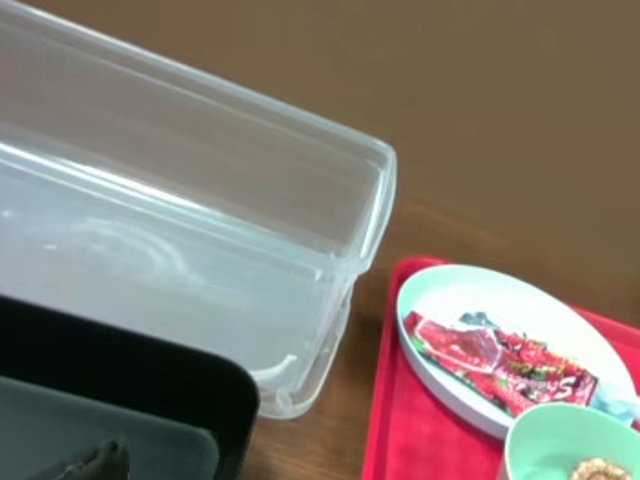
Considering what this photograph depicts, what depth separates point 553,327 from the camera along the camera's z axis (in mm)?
447

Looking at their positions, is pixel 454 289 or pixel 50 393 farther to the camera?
pixel 454 289

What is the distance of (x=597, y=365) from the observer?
416mm

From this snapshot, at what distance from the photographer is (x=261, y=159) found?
44.0 centimetres

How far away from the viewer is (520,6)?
1.670 ft

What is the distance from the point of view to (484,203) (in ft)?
1.971

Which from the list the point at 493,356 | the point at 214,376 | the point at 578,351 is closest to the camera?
the point at 214,376

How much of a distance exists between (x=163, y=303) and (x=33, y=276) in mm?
69

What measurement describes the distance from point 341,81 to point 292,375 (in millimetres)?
330

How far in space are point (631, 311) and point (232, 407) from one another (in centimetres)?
43.9

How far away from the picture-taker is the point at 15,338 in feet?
0.954

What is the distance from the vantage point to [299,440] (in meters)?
0.310

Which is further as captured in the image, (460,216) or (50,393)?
(460,216)

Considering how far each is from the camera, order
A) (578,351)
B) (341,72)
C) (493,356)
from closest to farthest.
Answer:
(493,356) < (578,351) < (341,72)

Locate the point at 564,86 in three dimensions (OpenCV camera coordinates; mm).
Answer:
(228, -145, 530)

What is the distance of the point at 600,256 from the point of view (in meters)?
0.597

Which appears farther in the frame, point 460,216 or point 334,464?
point 460,216

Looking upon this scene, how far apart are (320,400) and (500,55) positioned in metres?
0.365

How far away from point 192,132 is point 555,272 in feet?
1.205

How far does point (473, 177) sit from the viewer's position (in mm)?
591

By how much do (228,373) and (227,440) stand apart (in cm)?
3.6

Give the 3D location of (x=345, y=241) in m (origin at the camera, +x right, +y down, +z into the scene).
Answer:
(0.021, 0.002, 0.455)

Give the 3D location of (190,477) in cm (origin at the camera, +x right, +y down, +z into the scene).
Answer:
(-5.8, 10.8, 27.7)
